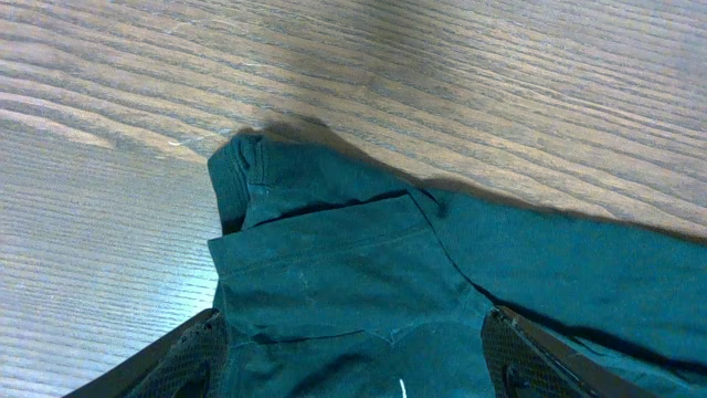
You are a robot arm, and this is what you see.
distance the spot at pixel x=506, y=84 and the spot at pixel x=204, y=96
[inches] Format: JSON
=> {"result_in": 8.1}
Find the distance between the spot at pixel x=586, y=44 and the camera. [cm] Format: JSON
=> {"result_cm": 25.9}
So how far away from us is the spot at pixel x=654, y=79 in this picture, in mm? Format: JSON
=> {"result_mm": 266}
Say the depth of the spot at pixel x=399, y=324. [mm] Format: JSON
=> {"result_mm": 241}
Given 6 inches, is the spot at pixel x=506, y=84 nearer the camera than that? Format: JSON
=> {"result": false}
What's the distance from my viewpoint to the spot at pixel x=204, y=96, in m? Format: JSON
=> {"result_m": 0.230}
